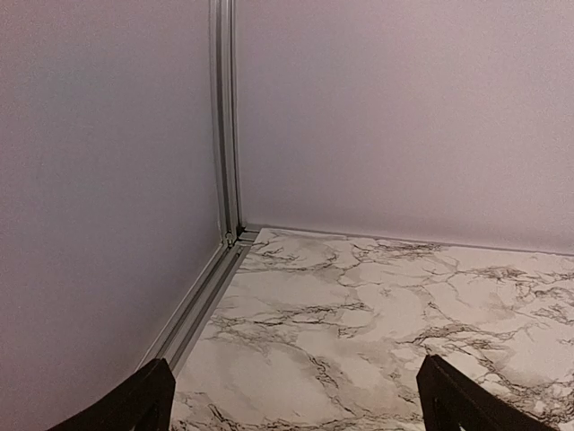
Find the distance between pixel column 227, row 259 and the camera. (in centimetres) approx. 44.6 centimeters
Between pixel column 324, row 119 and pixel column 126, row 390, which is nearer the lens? pixel column 126, row 390
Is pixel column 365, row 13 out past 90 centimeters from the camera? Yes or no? no
